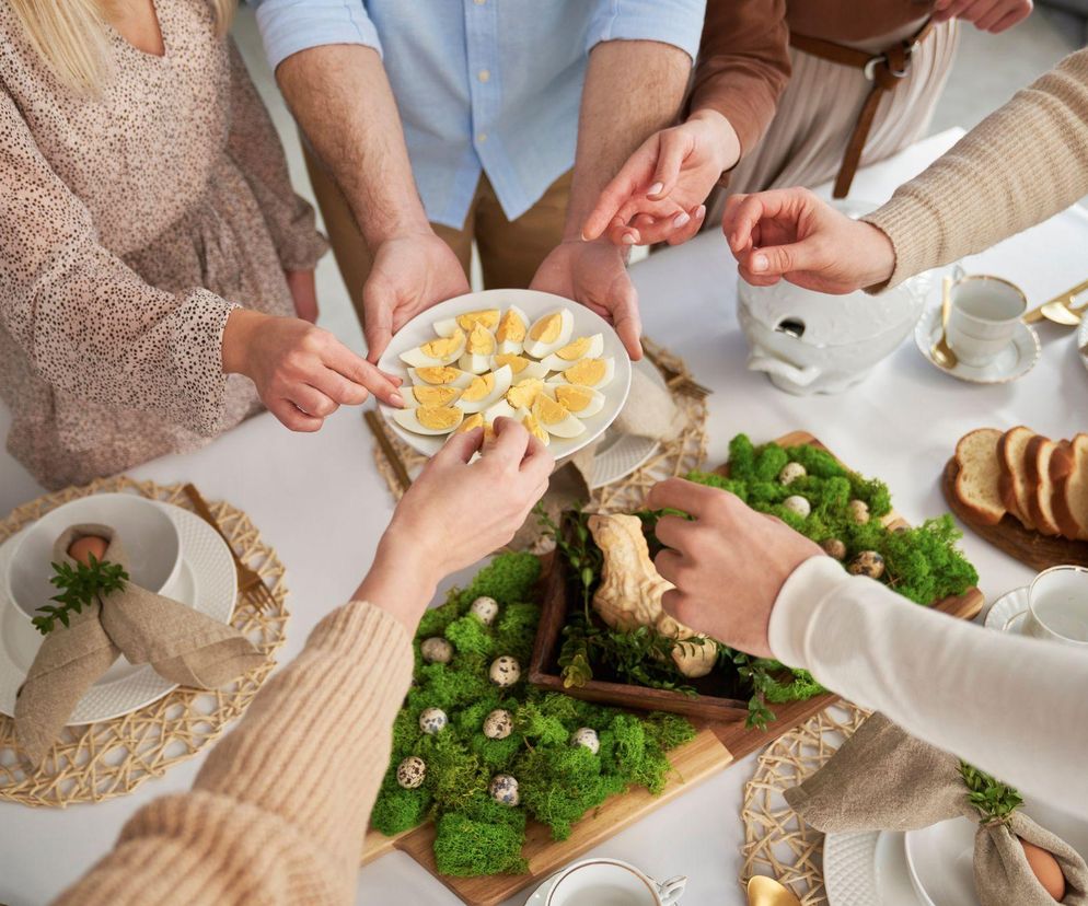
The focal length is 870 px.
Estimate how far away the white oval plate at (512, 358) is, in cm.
122.4
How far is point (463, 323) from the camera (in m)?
1.24
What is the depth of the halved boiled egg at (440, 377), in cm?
119.7
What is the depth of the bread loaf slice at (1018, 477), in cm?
122.8
